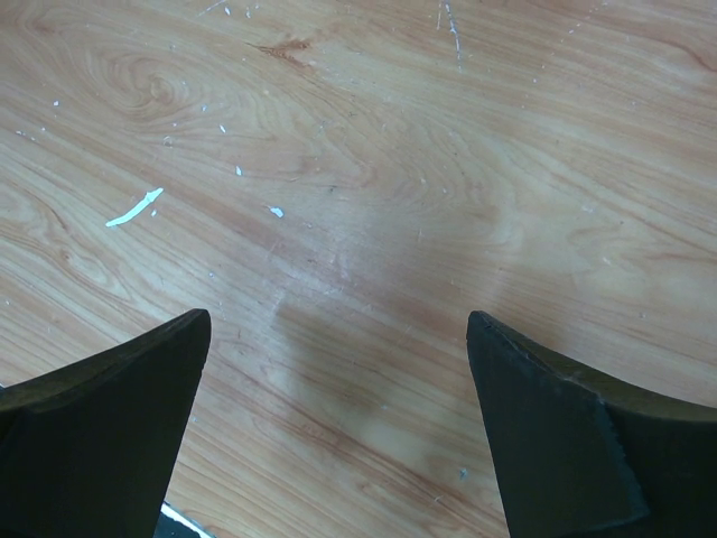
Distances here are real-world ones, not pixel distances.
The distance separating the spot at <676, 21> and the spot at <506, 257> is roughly 10 cm.
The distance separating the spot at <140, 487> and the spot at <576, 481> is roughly 10 cm.
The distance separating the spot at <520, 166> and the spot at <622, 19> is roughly 6 cm.
